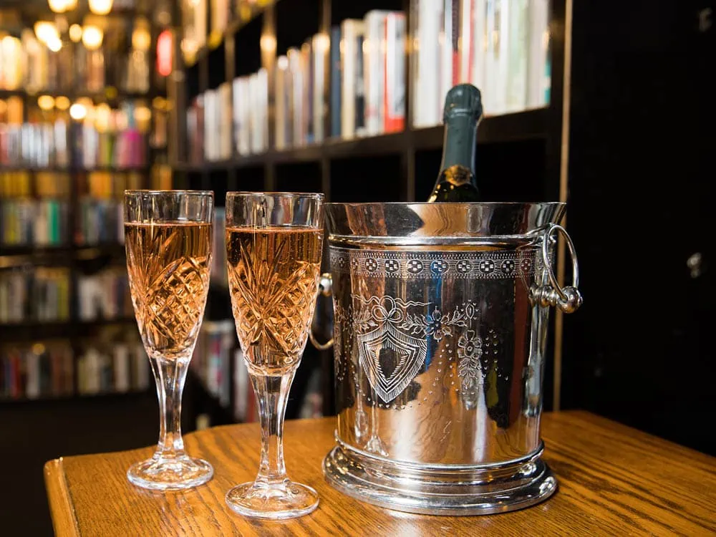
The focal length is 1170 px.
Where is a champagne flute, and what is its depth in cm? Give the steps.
Location: (272, 326)
Endpoints: (272, 515), (275, 195)
Size in the image = √((275 − 272)² + (515 − 195)²) = 320 px
Physical size ≈ 21.7 cm
Depth = focal length × physical size ÷ size in the image = 1170 × 21.7 ÷ 320 = 79.3 cm
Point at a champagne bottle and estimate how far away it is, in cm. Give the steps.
Location: (459, 145)
Endpoints: (453, 200), (465, 84)
Size in the image = √((465 − 453)² + (200 − 84)²) = 117 px
Physical size ≈ 9.0 cm
Depth = focal length × physical size ÷ size in the image = 1170 × 9.0 ÷ 117 = 90.0 cm
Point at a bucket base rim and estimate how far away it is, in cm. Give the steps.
Location: (440, 492)
Endpoints: (326, 480), (550, 495)
Size in the image = √((550 − 326)² + (495 − 480)²) = 225 px
Physical size ≈ 15.3 cm
Depth = focal length × physical size ÷ size in the image = 1170 × 15.3 ÷ 225 = 79.6 cm
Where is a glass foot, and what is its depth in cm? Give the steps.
Location: (272, 500)
Endpoints: (226, 499), (317, 500)
Size in the image = √((317 − 226)² + (500 − 499)²) = 91 px
Physical size ≈ 6.2 cm
Depth = focal length × physical size ÷ size in the image = 1170 × 6.2 ÷ 91 = 79.7 cm
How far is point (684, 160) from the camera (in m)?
1.086
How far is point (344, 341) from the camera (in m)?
0.846
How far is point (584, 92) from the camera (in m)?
1.028
